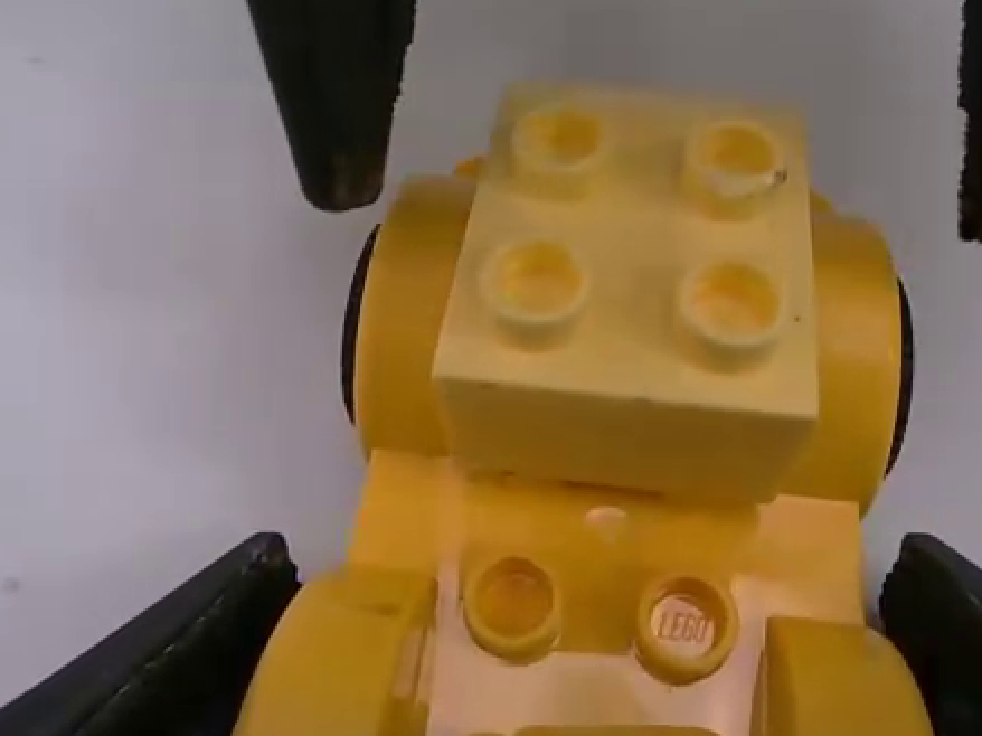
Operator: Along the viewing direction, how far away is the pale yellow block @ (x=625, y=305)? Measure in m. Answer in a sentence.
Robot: The camera sees the pale yellow block @ (x=625, y=305) at a depth of 0.078 metres.
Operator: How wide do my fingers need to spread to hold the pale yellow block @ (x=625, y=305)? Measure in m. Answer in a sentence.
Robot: Side to side, the width of the pale yellow block @ (x=625, y=305) is about 0.032 metres.
